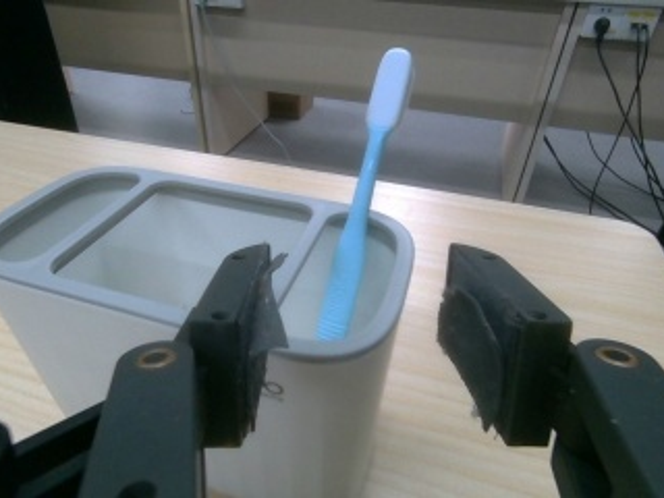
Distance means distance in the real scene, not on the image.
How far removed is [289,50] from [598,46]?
89.6 cm

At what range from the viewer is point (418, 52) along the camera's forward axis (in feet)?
4.383

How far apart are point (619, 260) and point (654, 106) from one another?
3.965 feet

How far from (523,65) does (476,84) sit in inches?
5.30

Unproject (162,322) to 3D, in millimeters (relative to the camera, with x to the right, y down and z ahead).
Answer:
(-47, 21, 125)

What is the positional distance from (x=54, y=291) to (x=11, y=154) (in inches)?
16.08

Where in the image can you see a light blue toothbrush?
[357,198]

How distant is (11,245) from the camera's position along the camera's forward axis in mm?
159

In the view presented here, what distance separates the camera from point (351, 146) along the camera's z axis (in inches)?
78.17

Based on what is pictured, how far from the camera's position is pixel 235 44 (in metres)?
1.519

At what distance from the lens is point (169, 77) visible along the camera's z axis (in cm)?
163.8

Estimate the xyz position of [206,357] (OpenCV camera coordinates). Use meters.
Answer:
(-0.020, 0.017, 0.072)

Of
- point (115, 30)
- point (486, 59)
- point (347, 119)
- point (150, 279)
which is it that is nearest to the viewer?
point (150, 279)

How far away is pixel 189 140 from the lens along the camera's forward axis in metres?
1.995

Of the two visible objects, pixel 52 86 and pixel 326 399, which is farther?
pixel 52 86

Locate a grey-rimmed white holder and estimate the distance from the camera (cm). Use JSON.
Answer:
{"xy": [194, 281], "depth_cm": 21.5}

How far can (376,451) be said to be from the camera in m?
0.217

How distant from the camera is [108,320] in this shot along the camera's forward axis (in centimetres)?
13.2

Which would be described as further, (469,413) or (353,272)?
(469,413)
